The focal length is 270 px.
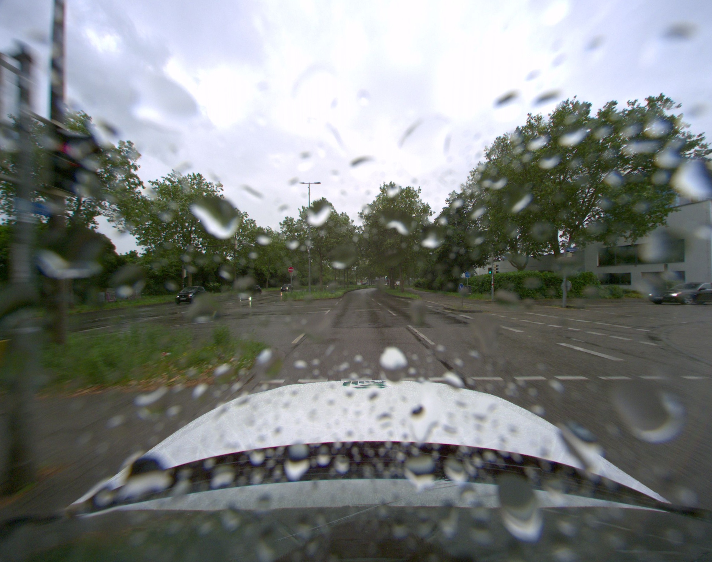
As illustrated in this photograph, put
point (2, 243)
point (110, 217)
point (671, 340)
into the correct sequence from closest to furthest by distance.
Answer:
point (671, 340)
point (2, 243)
point (110, 217)

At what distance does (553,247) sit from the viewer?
2538 centimetres

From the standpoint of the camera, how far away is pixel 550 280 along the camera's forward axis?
23.9m

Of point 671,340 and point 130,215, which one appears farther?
point 130,215

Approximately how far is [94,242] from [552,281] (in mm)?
40477

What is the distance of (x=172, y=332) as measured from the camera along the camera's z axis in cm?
623

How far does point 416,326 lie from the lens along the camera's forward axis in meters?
9.21

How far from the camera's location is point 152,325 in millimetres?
6338

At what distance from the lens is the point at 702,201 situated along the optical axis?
88.6 ft

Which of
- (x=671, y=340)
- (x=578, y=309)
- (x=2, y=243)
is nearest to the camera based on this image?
(x=671, y=340)

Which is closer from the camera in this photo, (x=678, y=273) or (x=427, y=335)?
(x=427, y=335)

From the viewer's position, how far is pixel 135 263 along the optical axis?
31.6m

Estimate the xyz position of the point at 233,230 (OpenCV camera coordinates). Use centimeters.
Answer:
(-1843, -707, 3856)

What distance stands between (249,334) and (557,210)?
30780 millimetres

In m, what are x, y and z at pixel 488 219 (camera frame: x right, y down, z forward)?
(13.98, -6.49, 29.26)

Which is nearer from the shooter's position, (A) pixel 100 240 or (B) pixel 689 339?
(B) pixel 689 339

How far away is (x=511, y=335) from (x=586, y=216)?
29.0 meters

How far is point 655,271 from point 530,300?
21.6m

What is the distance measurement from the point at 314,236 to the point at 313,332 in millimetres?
25732

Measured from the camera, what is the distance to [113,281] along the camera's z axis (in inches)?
1159

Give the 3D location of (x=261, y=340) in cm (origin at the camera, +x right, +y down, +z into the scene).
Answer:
(-206, 124, 550)

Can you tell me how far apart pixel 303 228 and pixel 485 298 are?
80.8 ft

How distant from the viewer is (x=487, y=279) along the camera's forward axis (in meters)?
28.2
